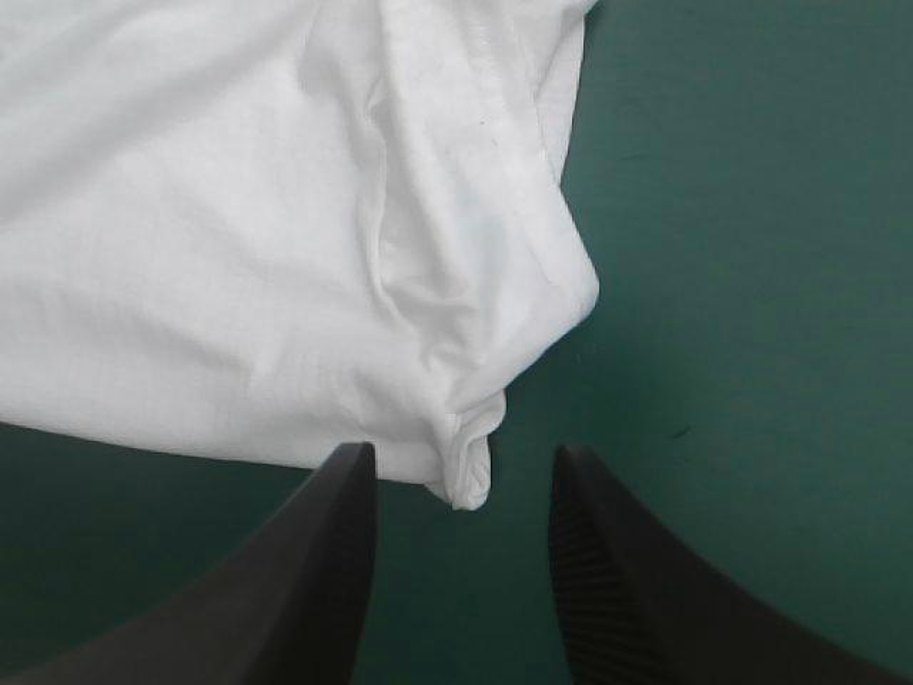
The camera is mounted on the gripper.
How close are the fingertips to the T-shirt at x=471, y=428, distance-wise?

12.9 cm

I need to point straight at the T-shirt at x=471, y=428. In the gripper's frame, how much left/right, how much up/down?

right 0.4 cm, down 5.5 cm

